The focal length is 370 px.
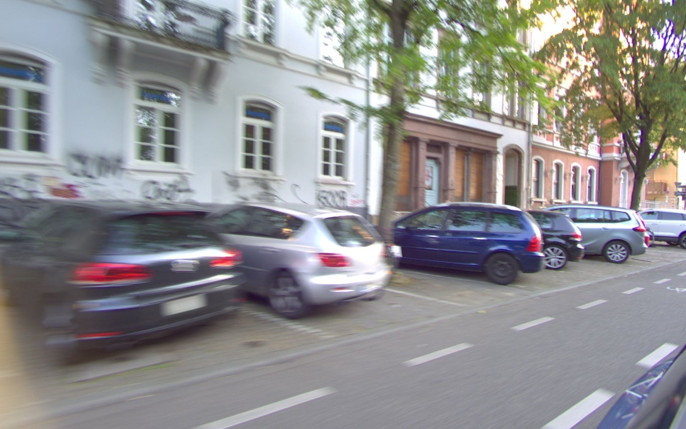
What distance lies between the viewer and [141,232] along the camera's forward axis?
3.48 m

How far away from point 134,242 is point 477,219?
637 cm

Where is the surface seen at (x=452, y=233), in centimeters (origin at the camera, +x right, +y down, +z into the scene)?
(232, 38, 780)

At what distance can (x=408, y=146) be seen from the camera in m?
14.6

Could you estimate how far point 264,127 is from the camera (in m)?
12.5

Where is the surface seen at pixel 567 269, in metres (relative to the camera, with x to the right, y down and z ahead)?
(5.60, 1.33, 9.23)

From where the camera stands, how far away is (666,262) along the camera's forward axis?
11232mm

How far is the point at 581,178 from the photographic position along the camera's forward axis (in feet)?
74.8

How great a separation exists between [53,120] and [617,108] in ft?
65.5

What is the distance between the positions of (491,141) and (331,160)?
29.0ft

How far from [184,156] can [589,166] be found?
24083 mm

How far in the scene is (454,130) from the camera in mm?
15545

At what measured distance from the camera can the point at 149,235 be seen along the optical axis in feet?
11.4

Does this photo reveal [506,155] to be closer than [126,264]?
No

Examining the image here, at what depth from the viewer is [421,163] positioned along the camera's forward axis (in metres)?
14.4

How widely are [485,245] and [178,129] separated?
7.89 metres

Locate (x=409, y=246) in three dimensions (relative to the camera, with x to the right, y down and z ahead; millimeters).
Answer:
(1483, 691, 8158)

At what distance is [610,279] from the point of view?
859 centimetres

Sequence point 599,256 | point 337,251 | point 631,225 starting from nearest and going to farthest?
point 337,251 → point 631,225 → point 599,256

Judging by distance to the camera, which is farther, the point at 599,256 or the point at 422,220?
the point at 599,256

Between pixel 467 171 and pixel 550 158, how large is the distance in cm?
703

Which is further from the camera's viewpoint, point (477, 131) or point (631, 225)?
point (477, 131)

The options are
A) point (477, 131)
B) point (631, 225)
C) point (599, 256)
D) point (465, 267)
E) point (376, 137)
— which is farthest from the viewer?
point (477, 131)
